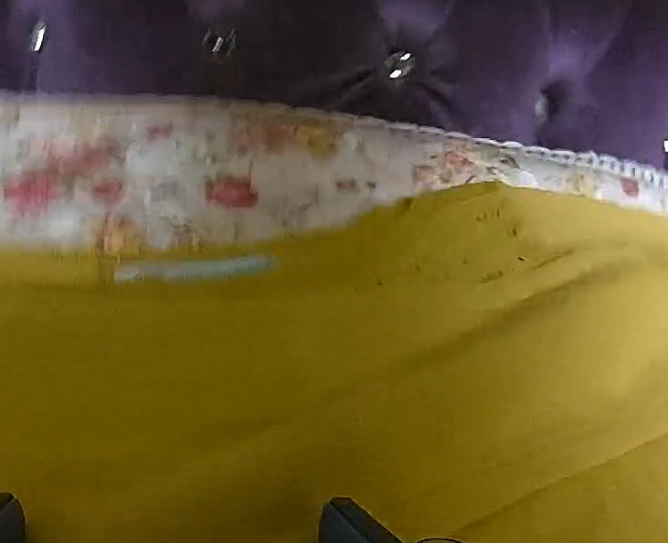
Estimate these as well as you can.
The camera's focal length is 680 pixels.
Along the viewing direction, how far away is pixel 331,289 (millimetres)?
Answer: 240 mm from the camera.
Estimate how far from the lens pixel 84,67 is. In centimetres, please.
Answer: 34.5 cm or so.
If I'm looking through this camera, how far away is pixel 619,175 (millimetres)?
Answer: Roughly 372 mm from the viewpoint.
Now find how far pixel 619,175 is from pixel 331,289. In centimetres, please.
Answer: 22.4 cm or so.
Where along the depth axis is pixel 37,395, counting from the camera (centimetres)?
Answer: Maybe 16.9 cm.
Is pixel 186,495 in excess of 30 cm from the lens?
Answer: No
